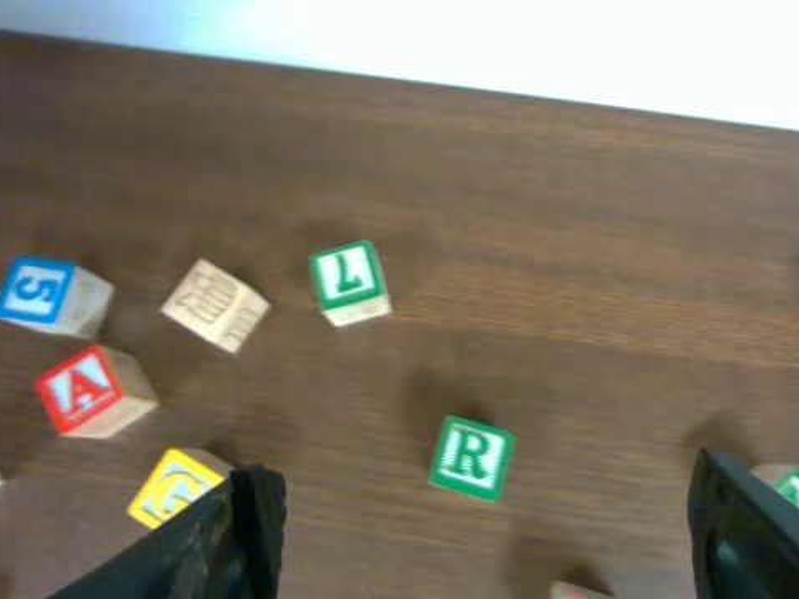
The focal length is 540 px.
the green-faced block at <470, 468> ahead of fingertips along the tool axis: 10.7 cm.
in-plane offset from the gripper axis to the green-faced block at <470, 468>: 0.1 cm right; 9.6 cm down.
